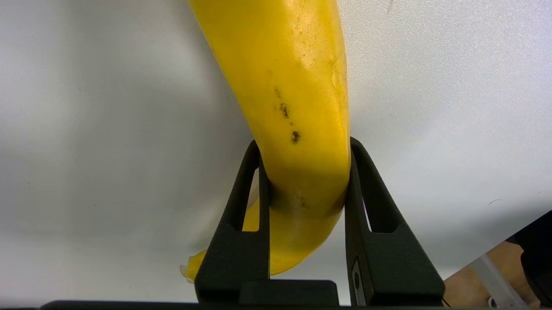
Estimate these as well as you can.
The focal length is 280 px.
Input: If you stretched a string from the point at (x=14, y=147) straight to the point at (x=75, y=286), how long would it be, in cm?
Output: 12.2 cm
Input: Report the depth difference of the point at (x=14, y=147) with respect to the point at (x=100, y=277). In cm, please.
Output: -6.8 cm
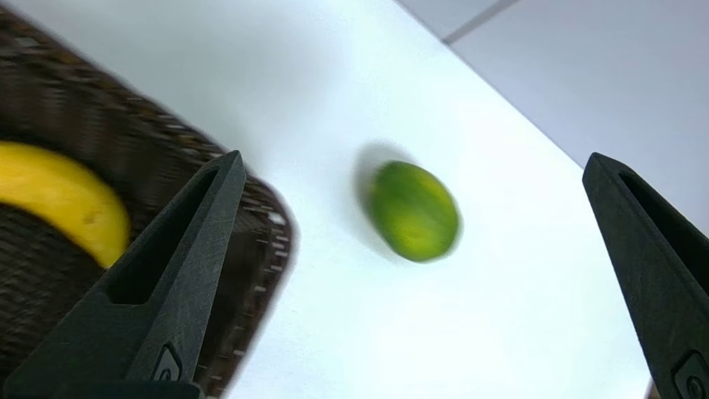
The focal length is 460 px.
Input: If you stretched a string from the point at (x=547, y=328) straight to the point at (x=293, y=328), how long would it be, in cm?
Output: 27.1 cm
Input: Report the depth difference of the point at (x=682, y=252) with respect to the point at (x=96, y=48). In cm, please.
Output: -23.8 cm
